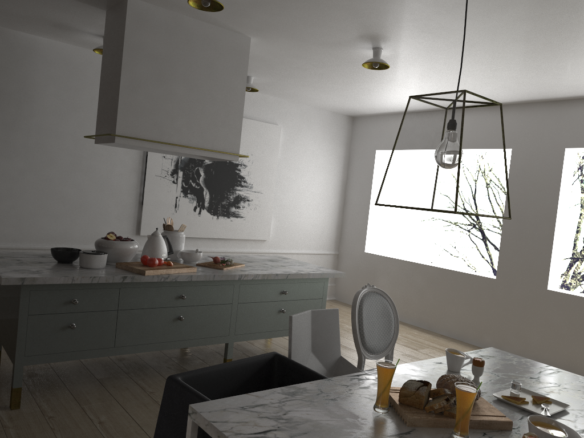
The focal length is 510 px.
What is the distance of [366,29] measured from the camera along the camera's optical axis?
321 cm

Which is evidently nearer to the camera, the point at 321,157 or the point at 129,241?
the point at 129,241

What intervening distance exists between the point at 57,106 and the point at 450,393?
3.99 m

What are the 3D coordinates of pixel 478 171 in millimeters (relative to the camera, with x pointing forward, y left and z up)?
(5541, -2046, 522)

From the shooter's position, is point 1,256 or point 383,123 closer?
point 1,256

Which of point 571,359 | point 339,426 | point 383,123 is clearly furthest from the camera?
point 383,123

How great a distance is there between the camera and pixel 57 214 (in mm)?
4438

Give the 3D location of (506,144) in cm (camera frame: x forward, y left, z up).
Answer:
(488, -207, 72)

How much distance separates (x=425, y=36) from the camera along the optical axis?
323 cm

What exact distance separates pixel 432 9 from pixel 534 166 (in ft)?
8.05

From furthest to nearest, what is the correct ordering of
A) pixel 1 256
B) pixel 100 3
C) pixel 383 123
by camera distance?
pixel 383 123
pixel 100 3
pixel 1 256

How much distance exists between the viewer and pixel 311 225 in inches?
247

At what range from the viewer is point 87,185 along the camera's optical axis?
180 inches

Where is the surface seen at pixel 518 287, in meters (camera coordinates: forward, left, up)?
(4.70, -2.11, -0.64)

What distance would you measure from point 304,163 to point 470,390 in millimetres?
4756

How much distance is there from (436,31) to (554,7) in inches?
27.6

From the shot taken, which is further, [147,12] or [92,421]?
[147,12]

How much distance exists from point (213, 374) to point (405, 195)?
990 millimetres

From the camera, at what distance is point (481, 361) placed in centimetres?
207

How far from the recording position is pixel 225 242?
18.1 ft

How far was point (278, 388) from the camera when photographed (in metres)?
1.80

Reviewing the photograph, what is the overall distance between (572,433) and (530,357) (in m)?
3.43

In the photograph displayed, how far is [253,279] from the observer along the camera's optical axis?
341 cm
